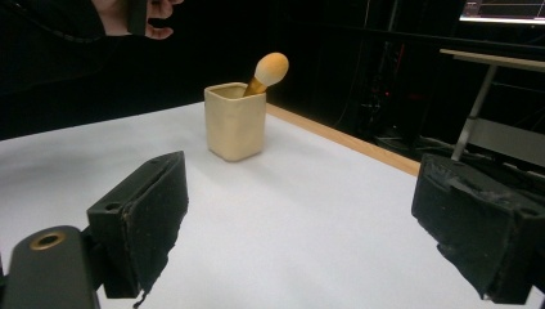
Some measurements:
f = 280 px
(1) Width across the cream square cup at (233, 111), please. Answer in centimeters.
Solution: around 9.4 centimeters
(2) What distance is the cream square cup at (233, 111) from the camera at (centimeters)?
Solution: around 41.1 centimeters
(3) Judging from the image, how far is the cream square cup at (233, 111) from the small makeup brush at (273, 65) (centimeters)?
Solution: around 9.0 centimeters
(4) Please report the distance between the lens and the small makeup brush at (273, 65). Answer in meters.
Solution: around 0.410 meters
